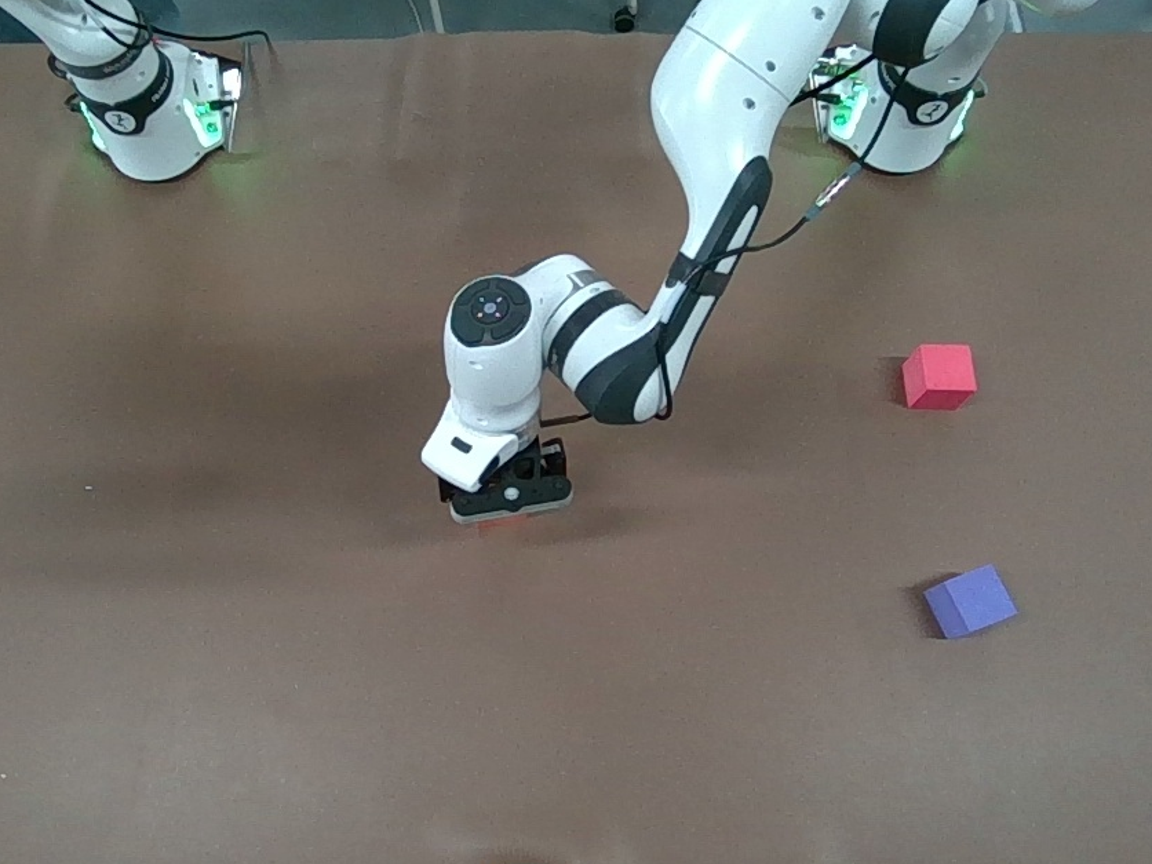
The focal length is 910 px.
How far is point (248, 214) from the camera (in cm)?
127.9
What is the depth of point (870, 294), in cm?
120.9
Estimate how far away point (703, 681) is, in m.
1.037
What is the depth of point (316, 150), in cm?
131.0
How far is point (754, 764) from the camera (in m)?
1.002
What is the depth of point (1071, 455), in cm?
112.4
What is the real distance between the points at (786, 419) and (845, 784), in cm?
43.6
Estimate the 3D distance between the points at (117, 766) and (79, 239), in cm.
71.2
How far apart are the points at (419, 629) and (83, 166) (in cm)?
83.3
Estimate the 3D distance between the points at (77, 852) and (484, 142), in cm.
102.4
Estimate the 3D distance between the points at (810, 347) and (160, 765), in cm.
93.6
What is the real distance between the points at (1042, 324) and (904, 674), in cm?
51.5
